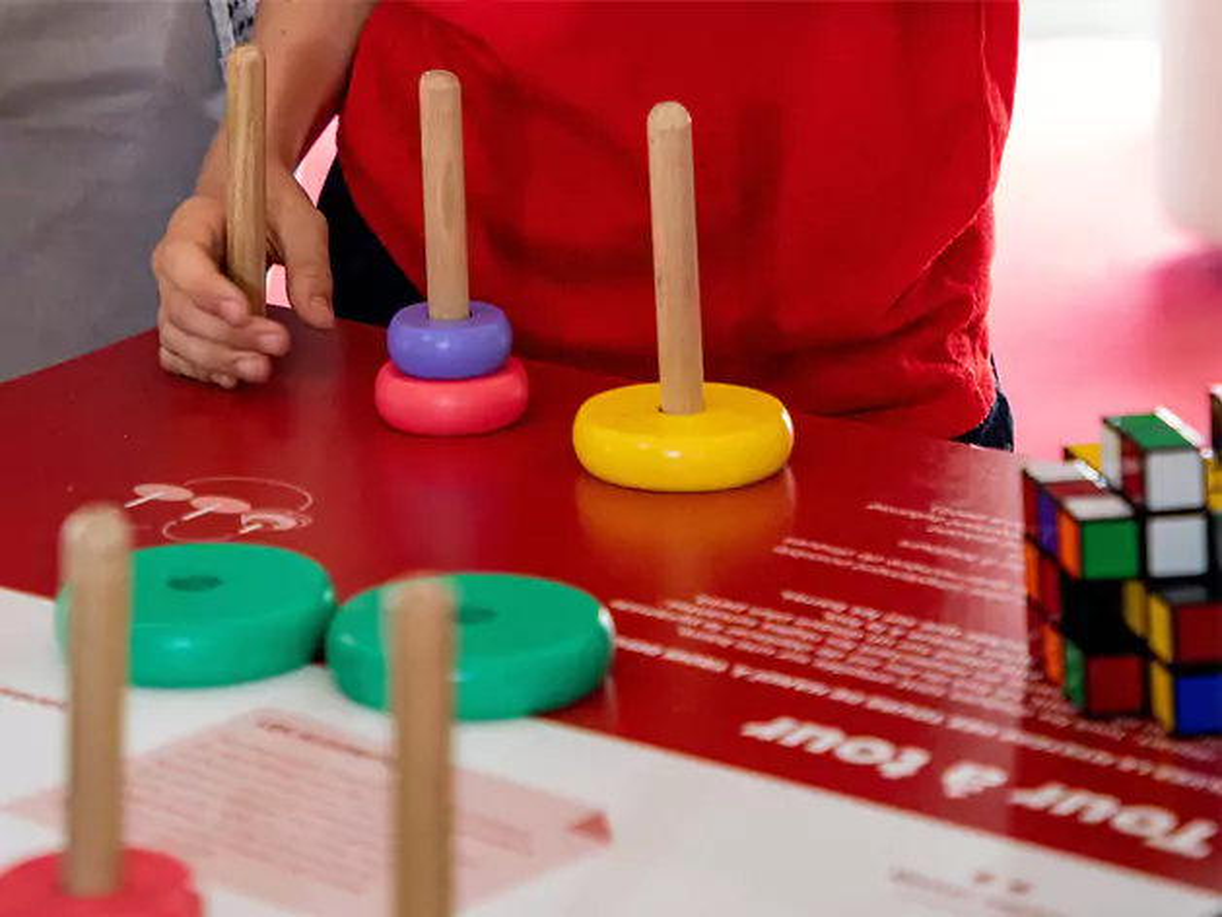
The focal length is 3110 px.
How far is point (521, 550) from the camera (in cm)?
112.2
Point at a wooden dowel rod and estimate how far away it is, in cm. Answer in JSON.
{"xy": [96, 694], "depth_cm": 84.0}
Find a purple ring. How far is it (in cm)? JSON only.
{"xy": [449, 342], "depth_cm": 124.3}
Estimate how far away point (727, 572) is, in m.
1.100
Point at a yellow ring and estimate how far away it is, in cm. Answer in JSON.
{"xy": [682, 440], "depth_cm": 116.8}
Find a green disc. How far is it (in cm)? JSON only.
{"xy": [494, 645], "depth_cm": 100.2}
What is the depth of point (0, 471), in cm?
119.4
